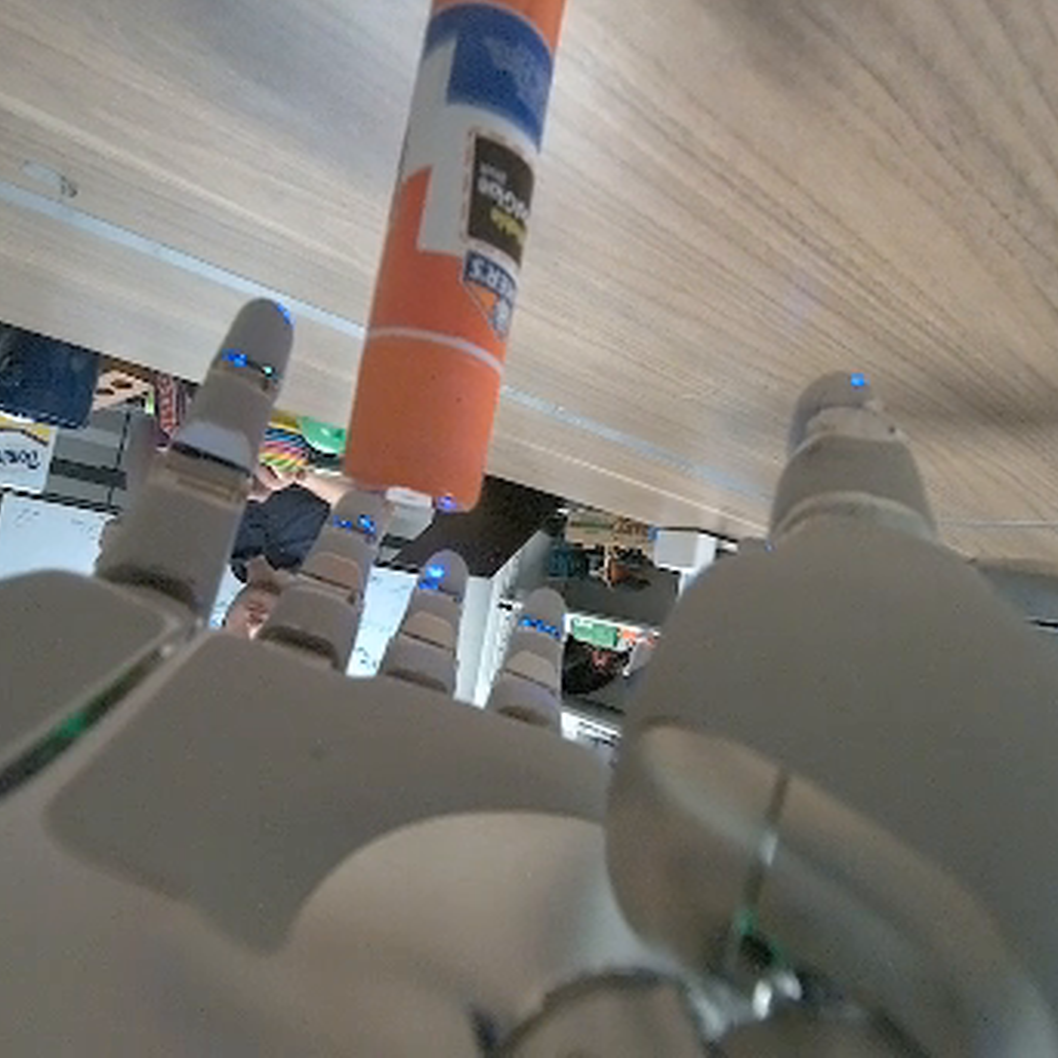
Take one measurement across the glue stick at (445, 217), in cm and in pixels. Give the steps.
True span: about 2.6 cm
Opposite edges: (390, 207), (527, 232)
Apparent span = sqrt((527 - 390)^2 + (232 - 207)^2) = 139 px
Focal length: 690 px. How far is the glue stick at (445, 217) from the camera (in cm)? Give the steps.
Depth = focal length * true span / apparent span = 690 * 2.6 / 139 = 12.9 cm
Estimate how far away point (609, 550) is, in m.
2.116
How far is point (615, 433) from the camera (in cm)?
48.6
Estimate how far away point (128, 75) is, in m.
0.200
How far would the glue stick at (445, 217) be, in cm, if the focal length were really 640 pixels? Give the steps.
Depth = focal length * true span / apparent span = 640 * 2.6 / 139 = 12.0 cm
